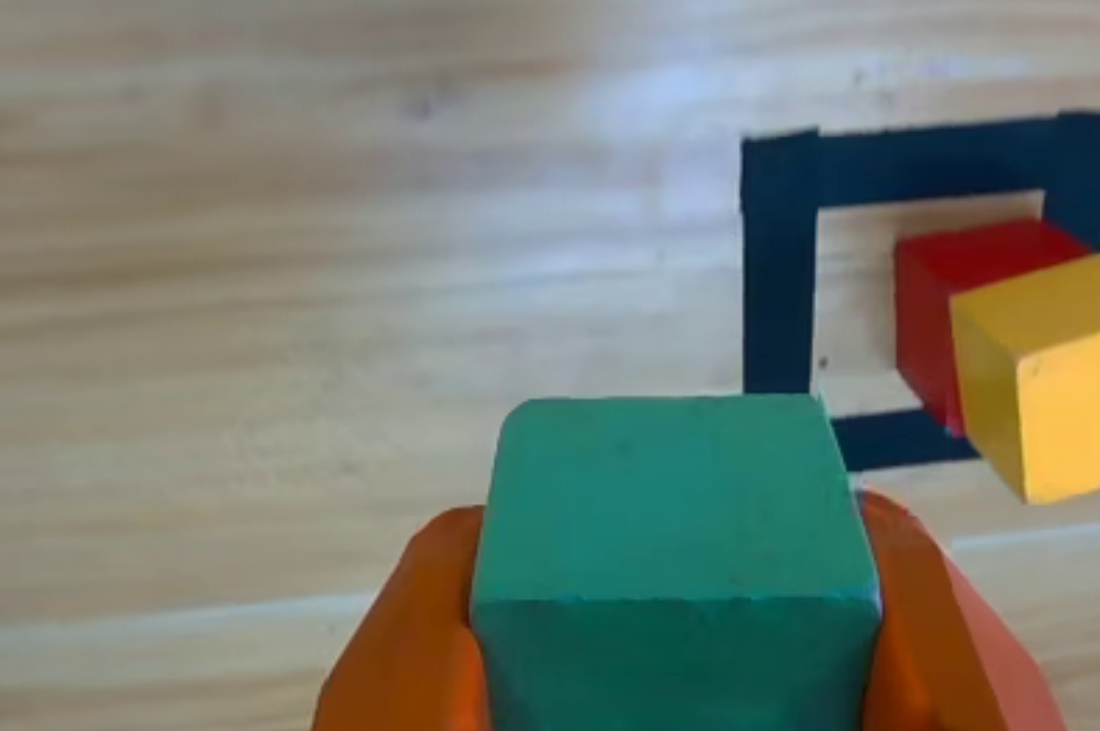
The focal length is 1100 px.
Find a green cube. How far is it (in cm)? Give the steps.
Location: (679, 584)
Opposite edges: (470, 615), (877, 609)
Apparent size = sqrt((877 - 470)^2 + (615 - 609)^2) = 407 px
Physical size ≈ 4.1 cm
Depth = focal length * physical size / apparent size = 1100 * 4.1 / 407 = 11.1 cm
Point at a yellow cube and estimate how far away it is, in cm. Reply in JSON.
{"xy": [1076, 352], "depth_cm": 22.9}
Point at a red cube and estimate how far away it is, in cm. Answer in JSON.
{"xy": [945, 263], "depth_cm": 27.9}
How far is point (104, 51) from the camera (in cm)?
25.7
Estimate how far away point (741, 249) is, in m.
0.295
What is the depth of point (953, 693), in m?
0.101
